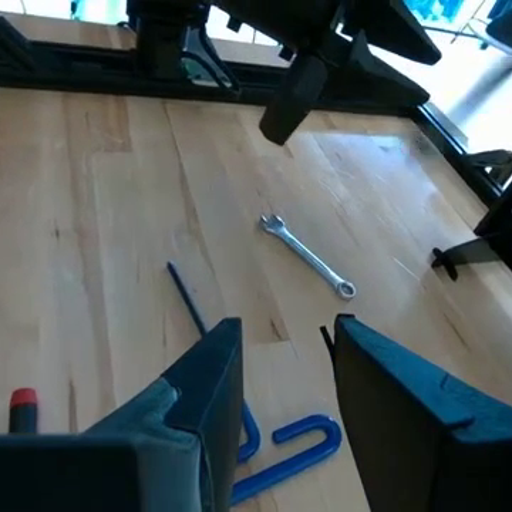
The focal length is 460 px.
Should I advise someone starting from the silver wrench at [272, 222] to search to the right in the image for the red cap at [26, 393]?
no
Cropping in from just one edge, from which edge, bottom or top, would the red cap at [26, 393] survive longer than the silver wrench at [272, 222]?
top
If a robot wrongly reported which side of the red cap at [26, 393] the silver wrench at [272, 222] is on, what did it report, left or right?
left
